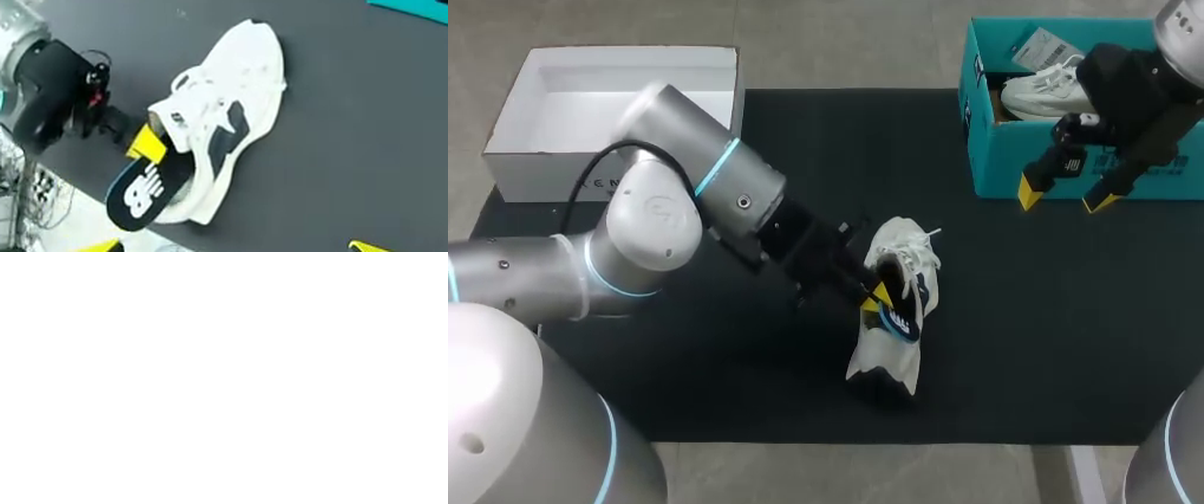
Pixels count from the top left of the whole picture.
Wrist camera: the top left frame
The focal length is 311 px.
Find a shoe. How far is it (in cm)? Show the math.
Pixel: (236, 78)
Edge pixels: (168, 94), (248, 147)
Size in the image = sqrt((248 - 168)^2 + (147 - 94)^2) = 96 px
Physical size ≈ 11.8 cm
Distance = focal length * physical size / size in the image = 311 * 11.8 / 96 = 38.2 cm
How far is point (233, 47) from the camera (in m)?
0.380
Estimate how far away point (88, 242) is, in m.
1.442
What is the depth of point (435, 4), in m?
0.316
